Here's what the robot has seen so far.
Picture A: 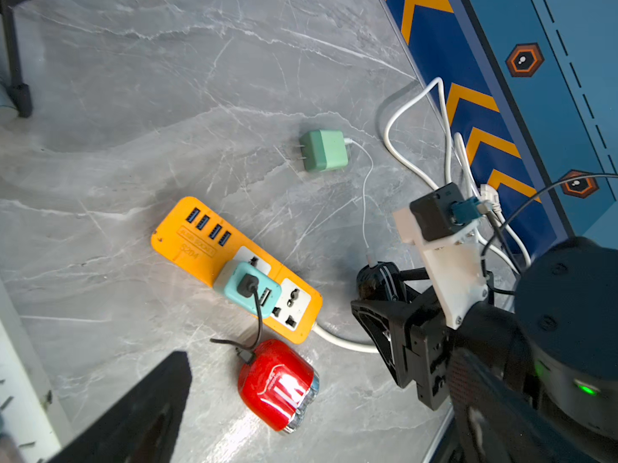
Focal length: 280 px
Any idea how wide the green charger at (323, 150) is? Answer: 51 mm
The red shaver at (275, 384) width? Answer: 64 mm
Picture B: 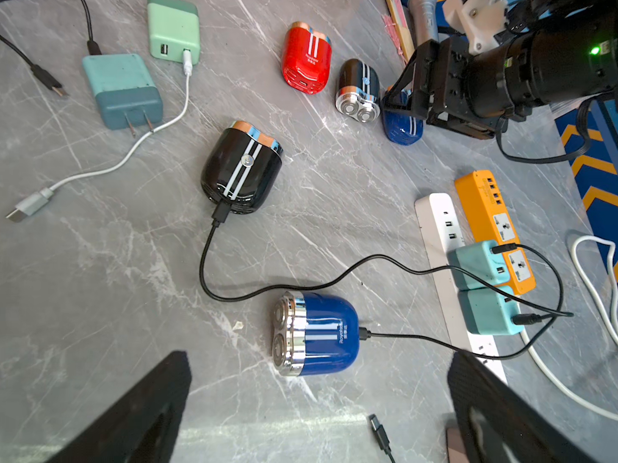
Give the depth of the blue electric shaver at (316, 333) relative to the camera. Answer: 212 mm
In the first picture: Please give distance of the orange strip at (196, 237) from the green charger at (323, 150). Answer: 156 mm
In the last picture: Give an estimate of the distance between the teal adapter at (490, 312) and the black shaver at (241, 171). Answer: 263 mm
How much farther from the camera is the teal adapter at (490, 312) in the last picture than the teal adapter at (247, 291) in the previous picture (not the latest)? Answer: 89 mm
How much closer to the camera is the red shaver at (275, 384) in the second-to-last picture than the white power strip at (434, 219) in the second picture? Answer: 85 mm
